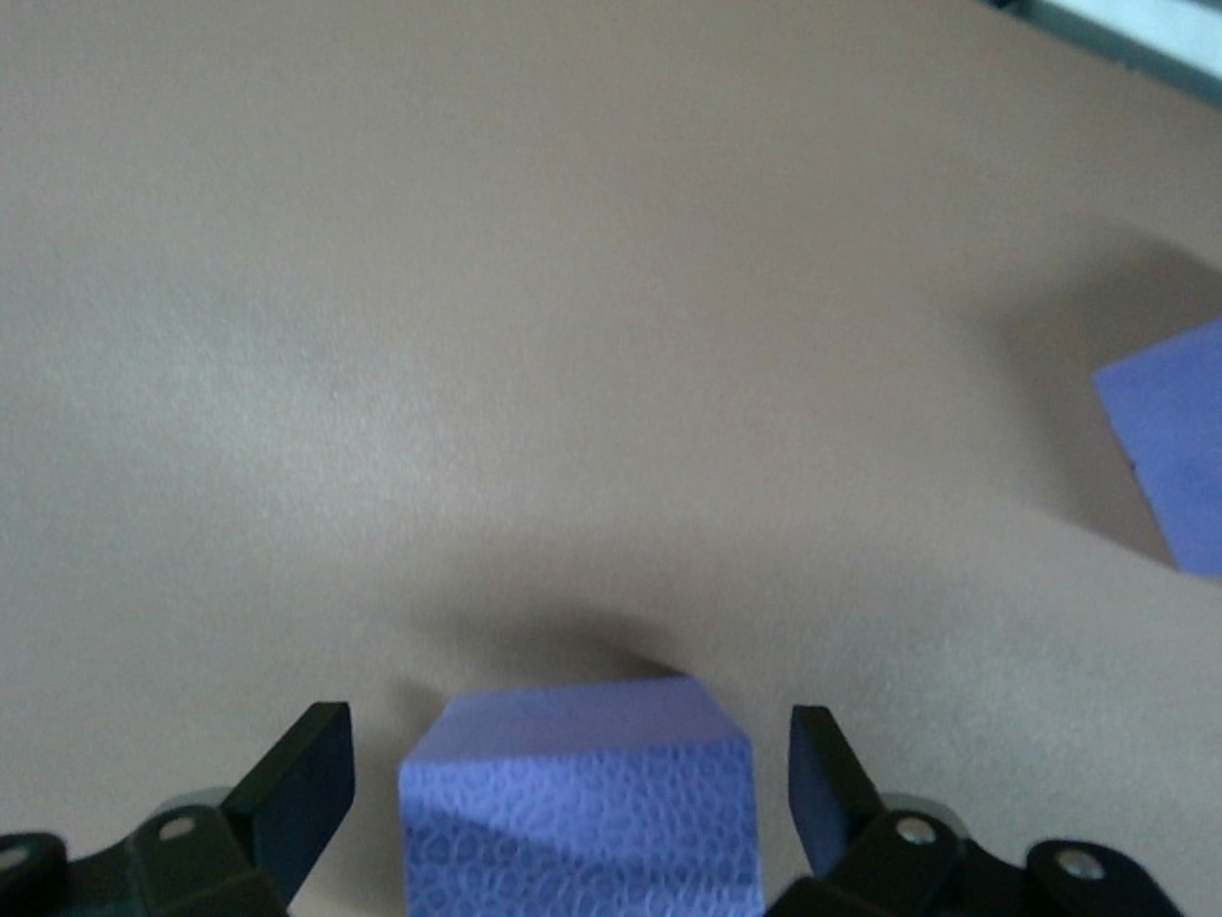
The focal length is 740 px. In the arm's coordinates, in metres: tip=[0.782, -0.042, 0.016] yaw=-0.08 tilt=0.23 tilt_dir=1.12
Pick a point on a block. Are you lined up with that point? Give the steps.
Block: pixel (587, 801)
Spot straight below the gripper: (570, 746)
Offset right in the picture ≈ 0.002 m
Offset up in the picture ≈ 0.000 m
Picture right, in the arm's axes = (cos(yaw), sin(yaw)) = (cos(-0.08), sin(-0.08)) = (0.997, -0.080)
Picture up, in the arm's axes = (-sin(yaw), cos(yaw)) = (0.080, 0.997)
Move = offset right × picture right + offset up × picture up = 0.002 × (0.997, -0.080) + 0.000 × (0.080, 0.997) = (0.002, 0.000) m
New position = tip + move = (0.782, -0.042) + (0.002, 0.000) = (0.784, -0.042) m
Length of the move = √(0.002² + 0.000²) = 0.002 m
Lined up (within 0.02 m)? 0.002 < 0.02, so yes
